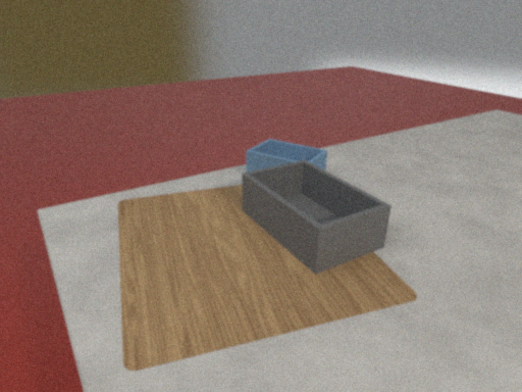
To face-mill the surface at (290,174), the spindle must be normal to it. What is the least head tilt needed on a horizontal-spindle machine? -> 0 deg
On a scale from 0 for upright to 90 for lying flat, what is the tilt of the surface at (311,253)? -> 0 deg
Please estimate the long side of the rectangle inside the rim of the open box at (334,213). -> 0.14 meters
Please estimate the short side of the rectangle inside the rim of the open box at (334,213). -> 0.08 meters
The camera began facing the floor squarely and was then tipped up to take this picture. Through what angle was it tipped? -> 64 deg
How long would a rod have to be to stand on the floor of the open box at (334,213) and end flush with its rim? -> 0.05 meters
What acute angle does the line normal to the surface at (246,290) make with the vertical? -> 0 deg
